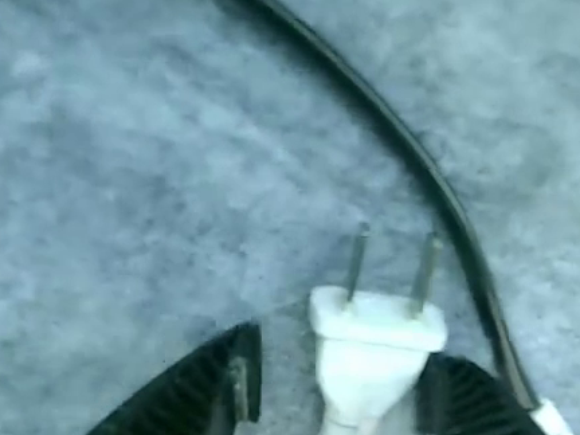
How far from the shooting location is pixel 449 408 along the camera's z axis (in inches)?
3.93

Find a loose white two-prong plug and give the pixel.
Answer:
[373, 344]

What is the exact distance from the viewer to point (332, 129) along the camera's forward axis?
0.382 ft

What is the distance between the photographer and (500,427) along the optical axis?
0.10 m

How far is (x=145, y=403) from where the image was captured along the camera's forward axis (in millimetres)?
100

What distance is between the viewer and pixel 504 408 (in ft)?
0.33

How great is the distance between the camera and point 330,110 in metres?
0.12

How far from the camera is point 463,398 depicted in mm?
102

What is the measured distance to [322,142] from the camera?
0.12m
